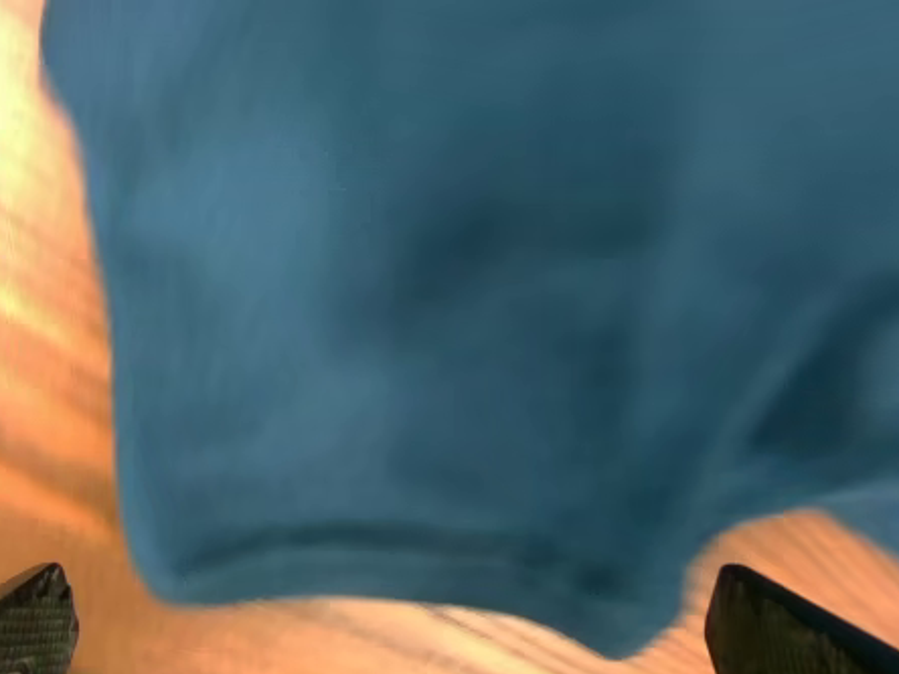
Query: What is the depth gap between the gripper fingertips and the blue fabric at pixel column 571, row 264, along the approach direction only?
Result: About 0.070 m.
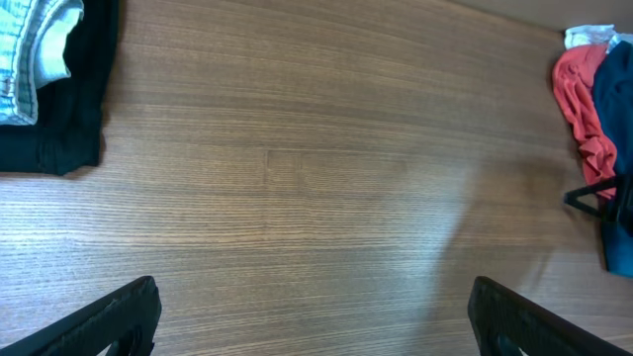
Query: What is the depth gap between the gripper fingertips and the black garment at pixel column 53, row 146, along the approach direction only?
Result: About 0.168 m.
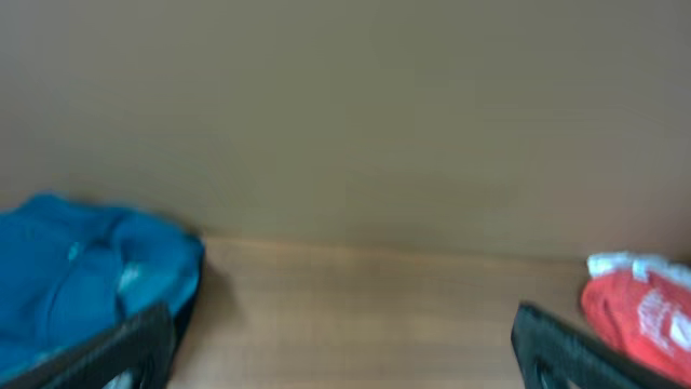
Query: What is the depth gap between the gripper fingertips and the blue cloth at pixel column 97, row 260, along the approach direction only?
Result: About 0.270 m.
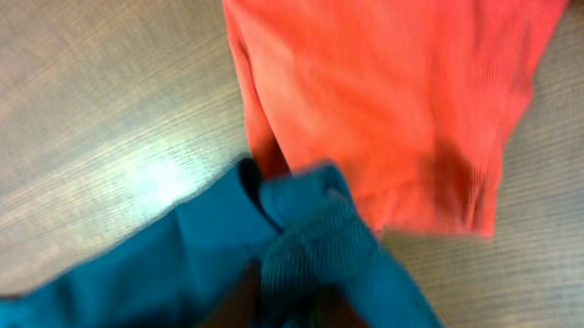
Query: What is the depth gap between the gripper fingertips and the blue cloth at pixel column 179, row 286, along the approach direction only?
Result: About 0.048 m.
